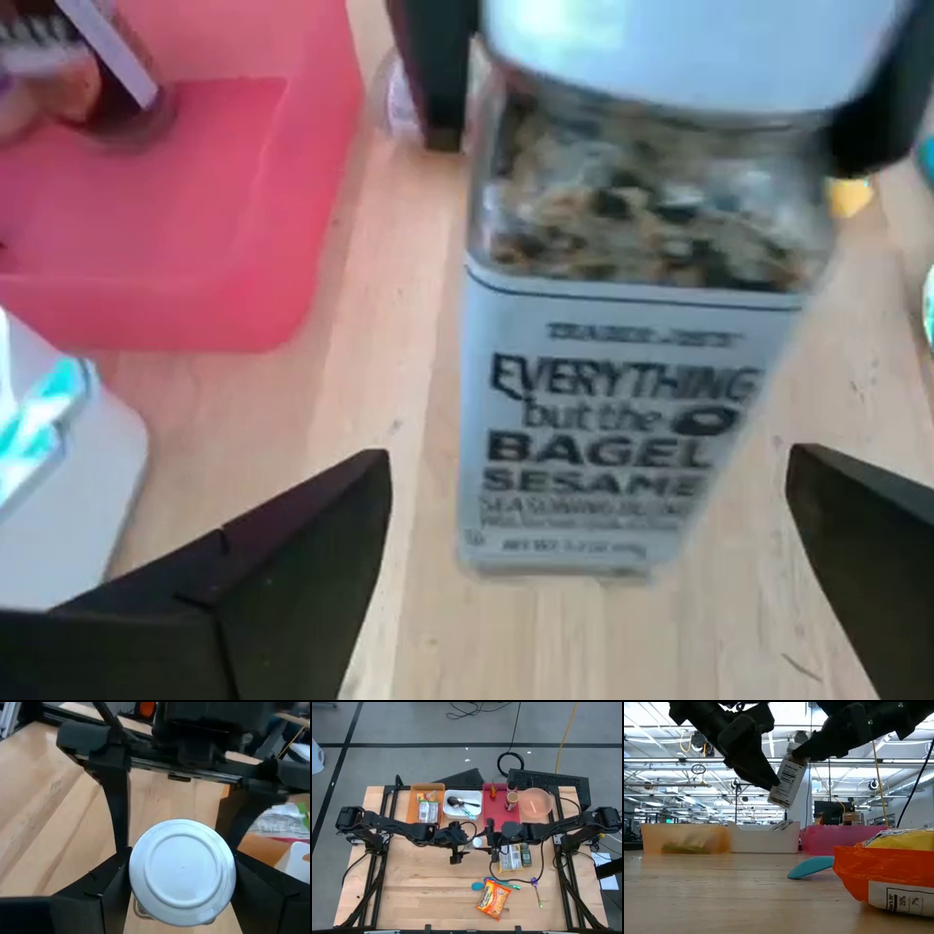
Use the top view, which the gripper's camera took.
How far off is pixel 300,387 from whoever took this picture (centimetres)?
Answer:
26.7 centimetres
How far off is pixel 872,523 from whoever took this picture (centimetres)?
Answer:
7.9 centimetres
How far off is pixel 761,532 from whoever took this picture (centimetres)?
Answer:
20.6 centimetres
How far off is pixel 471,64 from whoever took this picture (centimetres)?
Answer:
6.1 centimetres
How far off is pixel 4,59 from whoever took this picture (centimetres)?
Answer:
29.8 centimetres
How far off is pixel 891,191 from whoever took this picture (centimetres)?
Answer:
25.3 centimetres
